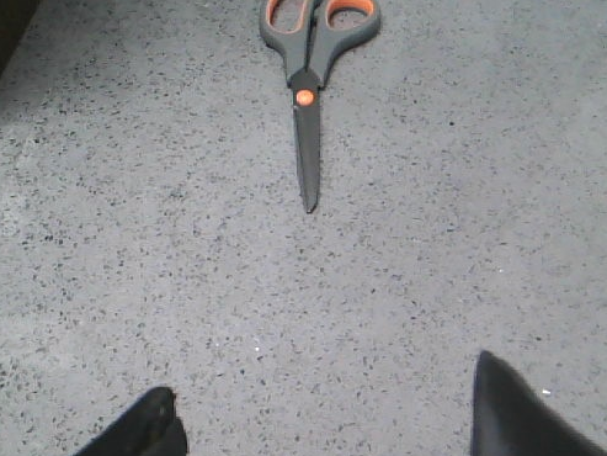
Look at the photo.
Query: Suppose you drive the end effector forward by 10 centimeters. Would you still come up short of the scissors?
Result: Yes.
Query: Can you confirm the scissors lies to the right of the end effector?
Result: No.
Query: Based on the wrist camera, what up or down move of the end effector aligns it with the scissors? (Unit: cm) No need to be exact.
Result: Up 6 centimeters.
